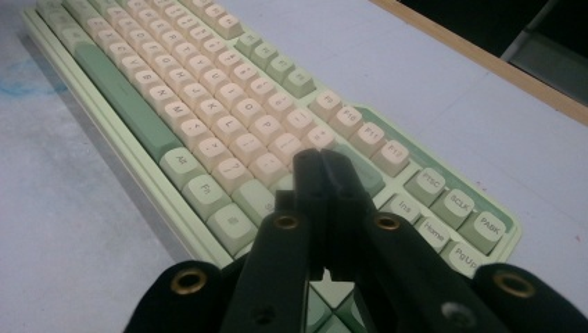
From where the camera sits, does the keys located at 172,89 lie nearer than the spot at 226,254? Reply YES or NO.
NO.
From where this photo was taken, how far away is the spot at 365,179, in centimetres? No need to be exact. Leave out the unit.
17
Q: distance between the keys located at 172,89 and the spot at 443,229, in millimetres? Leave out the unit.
189
